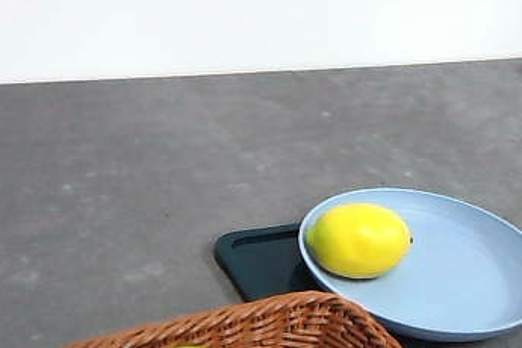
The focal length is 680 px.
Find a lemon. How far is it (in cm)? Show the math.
Position in the image: (359, 238)
Endpoints: (306, 240), (410, 240)
Span in the image = 410 - 306 = 104 px
Physical span ≈ 8.0 cm
Depth = focal length * physical span / span in the image = 680 * 8.0 / 104 = 52.3 cm
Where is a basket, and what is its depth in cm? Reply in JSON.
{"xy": [282, 342], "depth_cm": 41.6}
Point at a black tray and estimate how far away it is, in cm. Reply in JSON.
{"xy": [259, 259], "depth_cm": 54.9}
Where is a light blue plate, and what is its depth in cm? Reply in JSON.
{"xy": [474, 279], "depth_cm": 57.1}
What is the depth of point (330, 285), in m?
0.507
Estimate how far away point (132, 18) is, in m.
0.757
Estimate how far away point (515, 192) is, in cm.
72.2
